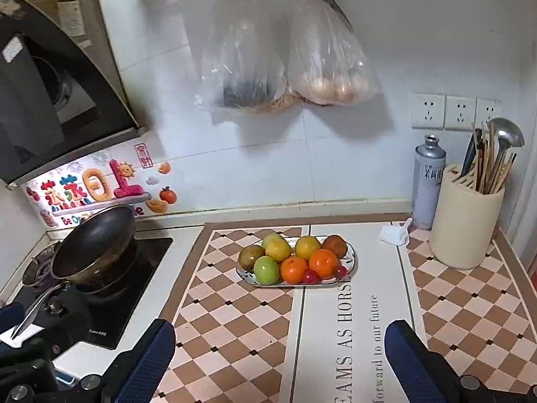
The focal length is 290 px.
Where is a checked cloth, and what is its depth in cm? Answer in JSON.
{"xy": [229, 337], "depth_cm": 54.9}
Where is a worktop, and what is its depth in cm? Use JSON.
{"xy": [479, 314], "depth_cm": 46.5}
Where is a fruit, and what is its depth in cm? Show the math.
Location: (297, 261)
Edges: (287, 282), (298, 256)
Span in the image = sqrt((298 - 287)^2 + (282 - 256)^2) = 28 px
Actual span ≈ 5.8 cm
Depth = focal length * actual span / span in the image = 290 * 5.8 / 28 = 60.1 cm
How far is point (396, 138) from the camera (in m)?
0.623
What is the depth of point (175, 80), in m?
0.581
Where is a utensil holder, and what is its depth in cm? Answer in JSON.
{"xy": [463, 231], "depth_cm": 50.5}
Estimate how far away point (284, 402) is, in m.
0.428
